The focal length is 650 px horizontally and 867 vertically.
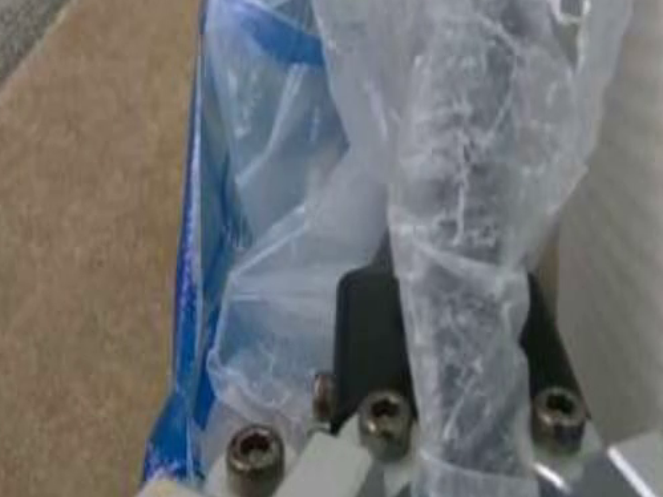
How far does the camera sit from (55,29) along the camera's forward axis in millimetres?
521

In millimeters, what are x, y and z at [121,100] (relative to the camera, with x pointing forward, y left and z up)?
(504, 159, 85)

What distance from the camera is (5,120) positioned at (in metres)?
0.478

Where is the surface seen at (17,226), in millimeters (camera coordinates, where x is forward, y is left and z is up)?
(446, 210, 11)

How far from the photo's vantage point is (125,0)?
54.7 centimetres

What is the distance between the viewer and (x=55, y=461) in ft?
1.276

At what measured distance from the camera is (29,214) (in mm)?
451

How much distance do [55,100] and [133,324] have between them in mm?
155

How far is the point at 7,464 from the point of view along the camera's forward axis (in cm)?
38.3

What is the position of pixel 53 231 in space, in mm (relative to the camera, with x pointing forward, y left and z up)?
(450, 188, 8)

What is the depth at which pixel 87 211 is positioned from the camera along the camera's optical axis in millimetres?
460

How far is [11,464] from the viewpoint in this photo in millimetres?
384

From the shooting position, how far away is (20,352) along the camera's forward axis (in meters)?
0.412

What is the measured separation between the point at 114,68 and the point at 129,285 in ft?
0.484

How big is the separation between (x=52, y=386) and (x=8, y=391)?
0.025 m
